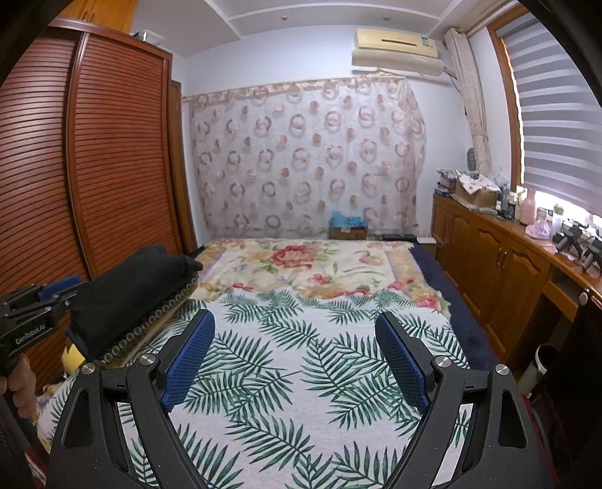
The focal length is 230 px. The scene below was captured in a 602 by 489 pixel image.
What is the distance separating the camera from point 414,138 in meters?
1.735

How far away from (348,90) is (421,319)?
2.043 metres

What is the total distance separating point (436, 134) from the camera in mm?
1696

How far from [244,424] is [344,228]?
183.2cm

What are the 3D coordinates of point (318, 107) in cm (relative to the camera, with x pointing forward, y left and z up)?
(178.9, -20.8, 126.3)

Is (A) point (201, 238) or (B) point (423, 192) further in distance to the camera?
(A) point (201, 238)

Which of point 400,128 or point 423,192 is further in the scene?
point 423,192

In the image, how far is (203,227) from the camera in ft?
7.702

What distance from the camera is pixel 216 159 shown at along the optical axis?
2.064 meters

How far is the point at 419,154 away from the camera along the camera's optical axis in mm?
1784

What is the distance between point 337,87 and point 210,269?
6.014 feet

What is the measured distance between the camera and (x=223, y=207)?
2.237 m

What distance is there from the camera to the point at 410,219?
6.574 ft

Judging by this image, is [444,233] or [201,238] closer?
[444,233]

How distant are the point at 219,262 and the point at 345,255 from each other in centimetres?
72.3

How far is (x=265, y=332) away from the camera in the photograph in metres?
0.390

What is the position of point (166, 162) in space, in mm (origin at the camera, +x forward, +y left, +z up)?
(1169, 773, 523)
